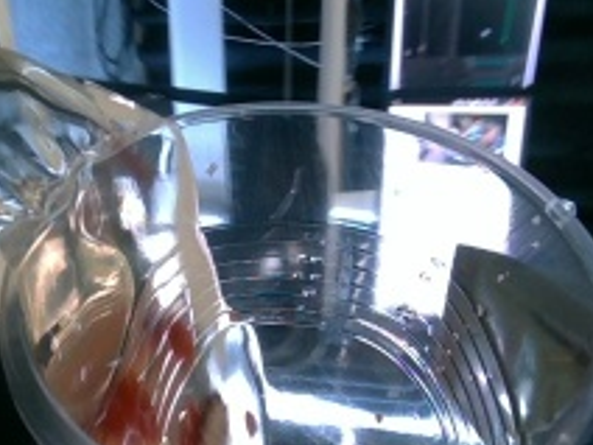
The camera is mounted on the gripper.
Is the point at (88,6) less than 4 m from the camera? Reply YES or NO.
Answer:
YES
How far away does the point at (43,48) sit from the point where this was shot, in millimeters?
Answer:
roughly 1475 mm
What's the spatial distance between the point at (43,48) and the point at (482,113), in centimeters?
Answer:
roughly 116.8 cm
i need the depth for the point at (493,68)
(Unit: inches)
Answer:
roughly 67.0 in
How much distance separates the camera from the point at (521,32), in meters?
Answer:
roughly 1.668 m
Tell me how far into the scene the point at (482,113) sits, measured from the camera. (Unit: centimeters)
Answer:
roughly 174.8 cm
